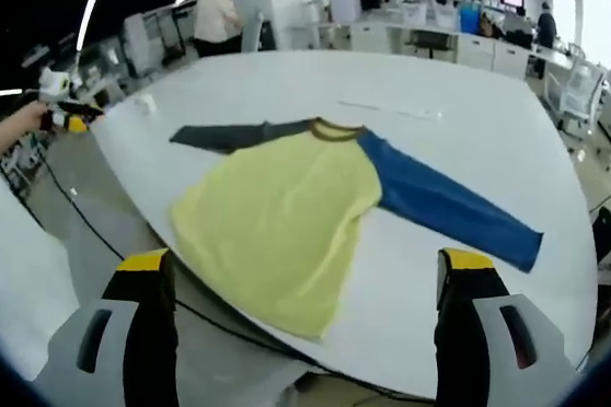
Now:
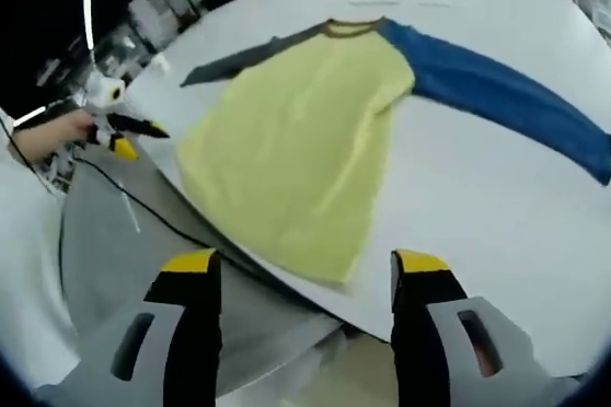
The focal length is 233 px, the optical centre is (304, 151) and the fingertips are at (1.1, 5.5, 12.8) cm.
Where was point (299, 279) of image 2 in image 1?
[284, 333]
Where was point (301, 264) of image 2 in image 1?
[285, 322]
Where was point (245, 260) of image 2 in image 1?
[235, 318]
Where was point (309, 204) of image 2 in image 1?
[294, 282]
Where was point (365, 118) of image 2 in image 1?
[342, 225]
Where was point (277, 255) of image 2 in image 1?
[266, 316]
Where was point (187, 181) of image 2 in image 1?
[182, 242]
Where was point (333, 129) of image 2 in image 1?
[316, 228]
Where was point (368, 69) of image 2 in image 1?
[347, 178]
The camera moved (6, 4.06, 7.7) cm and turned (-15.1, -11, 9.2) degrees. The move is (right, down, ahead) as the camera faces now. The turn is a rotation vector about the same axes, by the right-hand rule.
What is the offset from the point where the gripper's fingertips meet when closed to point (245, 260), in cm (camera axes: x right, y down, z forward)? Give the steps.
Match in image 1: (235, 318)
Lens distortion: noticeable, but triangulation still works here
Without the rotation = (235, 318) rotated by (15.1, 11, -9.2) degrees = (306, 239)
Shift in x = 306 - 245 = 61 px
Pixels from centre = 306 - 304 = 2 px
Depth = (focal length * move right - pixels from centre * move ahead) / shift = (233 * 6 - 2 * 7.7) / 61 = (1398 - 15.4) / 61 = 1382.6 / 61 = 22.7 cm
Right of the camera ≈ -6.3 cm
Down from the camera ≈ 12.0 cm
Offset = (right, down, depth) - fingertips = (-6.3, 12.0, 22.7) - (1.1, 5.5, 12.8) = (-7.4, 6.5, 9.9) cm
Between the fingers? no
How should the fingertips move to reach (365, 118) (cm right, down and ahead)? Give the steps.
Match in image 1: (342, 225)
Lens distortion: too large to triangulate
Depth by eye ≈ 24.2 cm
Right of the camera ≈ 6.5 cm
Down from the camera ≈ -3.5 cm
Offset = (right, down, depth) - fingertips = (6.5, -3.5, 24.2) - (1.1, 5.5, 12.8) = (5.4, -9.0, 11.4) cm
Between the fingers? no
